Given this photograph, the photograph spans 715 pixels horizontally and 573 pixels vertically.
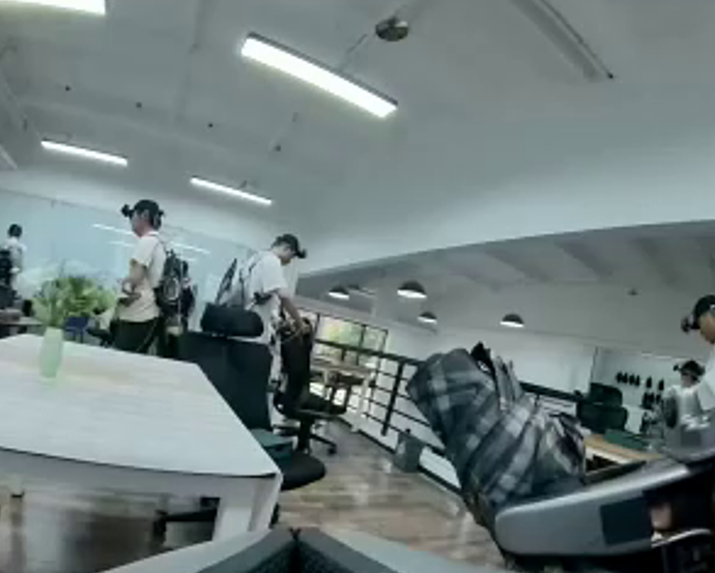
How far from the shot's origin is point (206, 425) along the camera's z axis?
30.57 inches

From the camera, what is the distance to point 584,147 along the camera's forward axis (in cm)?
320.3

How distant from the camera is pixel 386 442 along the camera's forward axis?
13.764ft

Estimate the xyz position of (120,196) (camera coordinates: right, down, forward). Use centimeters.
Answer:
(-428.2, -183.6, 602.3)

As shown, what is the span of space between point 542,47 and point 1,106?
7.221 meters

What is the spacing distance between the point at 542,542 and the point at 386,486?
3.206 m

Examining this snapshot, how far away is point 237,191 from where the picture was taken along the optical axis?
5.879 m

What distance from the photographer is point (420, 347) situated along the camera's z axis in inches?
251.81

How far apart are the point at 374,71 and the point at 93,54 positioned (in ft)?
12.070

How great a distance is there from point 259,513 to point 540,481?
0.580 meters

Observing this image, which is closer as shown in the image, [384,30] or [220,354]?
[220,354]

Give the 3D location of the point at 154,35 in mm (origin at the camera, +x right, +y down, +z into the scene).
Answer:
(-2240, -3115, 3696)

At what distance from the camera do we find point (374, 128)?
5124 millimetres

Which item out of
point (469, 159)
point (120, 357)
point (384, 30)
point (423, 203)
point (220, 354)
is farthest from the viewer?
point (423, 203)

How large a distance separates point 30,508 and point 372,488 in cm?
245.0

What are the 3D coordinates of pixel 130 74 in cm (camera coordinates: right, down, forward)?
(-303.5, -315.9, 441.3)

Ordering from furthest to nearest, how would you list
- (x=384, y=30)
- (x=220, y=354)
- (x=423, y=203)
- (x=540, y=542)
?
(x=423, y=203) > (x=384, y=30) > (x=220, y=354) > (x=540, y=542)

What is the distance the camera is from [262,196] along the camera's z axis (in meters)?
6.130

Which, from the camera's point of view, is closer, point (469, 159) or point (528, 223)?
point (528, 223)

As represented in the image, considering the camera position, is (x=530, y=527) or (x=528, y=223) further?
(x=528, y=223)

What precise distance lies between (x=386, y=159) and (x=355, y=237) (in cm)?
137.8

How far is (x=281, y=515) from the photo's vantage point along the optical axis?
1941 mm

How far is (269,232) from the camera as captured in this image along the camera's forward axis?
7.269m
